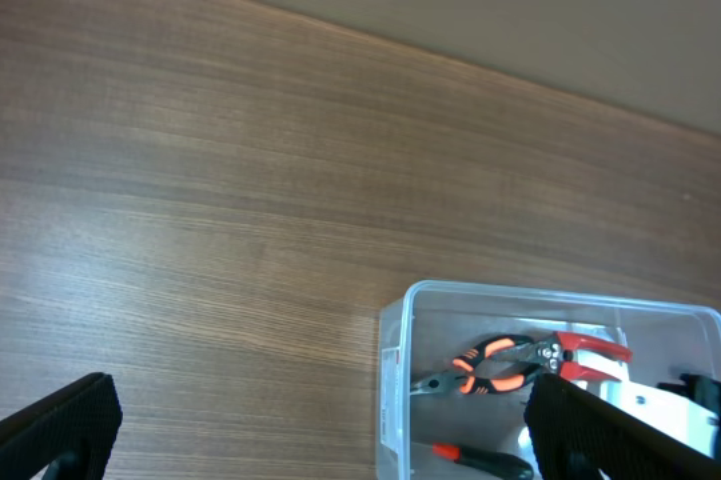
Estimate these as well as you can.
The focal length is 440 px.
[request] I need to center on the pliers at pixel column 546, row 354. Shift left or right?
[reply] I'd say right.
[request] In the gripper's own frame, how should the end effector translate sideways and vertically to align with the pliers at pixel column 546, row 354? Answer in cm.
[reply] Go 22 cm right and 22 cm down.
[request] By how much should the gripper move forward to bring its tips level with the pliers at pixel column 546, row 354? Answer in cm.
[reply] 27 cm forward.
